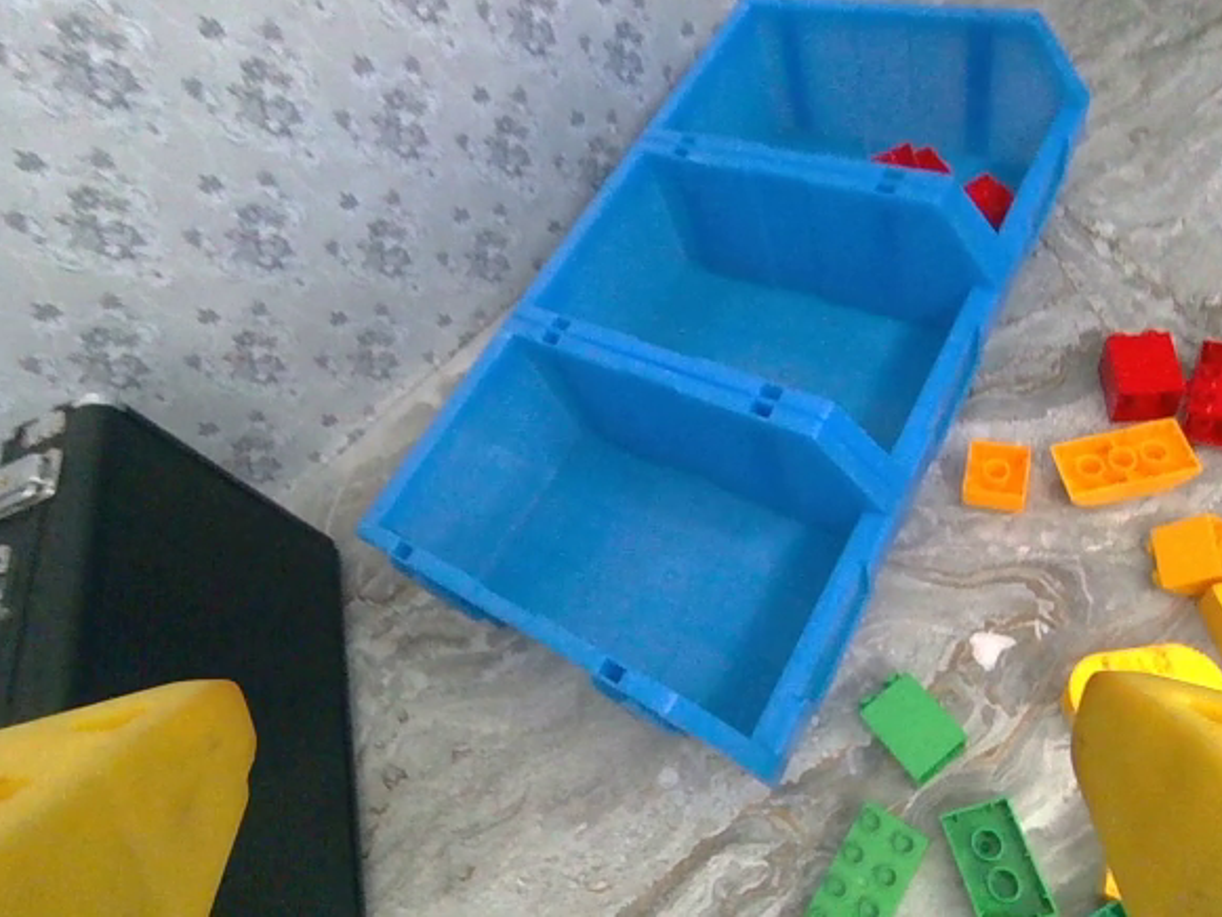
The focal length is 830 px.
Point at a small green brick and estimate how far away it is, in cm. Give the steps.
Pixel: (903, 716)
Edges: (888, 747), (939, 703)
Apparent span = √((939 - 888)² + (747 - 703)²) = 67 px
Real span ≈ 3.1 cm
Distance from the camera = focal length · real span / apparent span = 830 · 3.1 / 67 = 38.4 cm
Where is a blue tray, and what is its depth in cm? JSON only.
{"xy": [665, 480], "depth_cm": 52.6}
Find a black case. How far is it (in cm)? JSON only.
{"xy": [137, 571], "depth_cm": 37.9}
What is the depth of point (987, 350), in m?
0.509
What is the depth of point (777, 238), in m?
0.532
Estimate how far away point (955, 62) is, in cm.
53.2
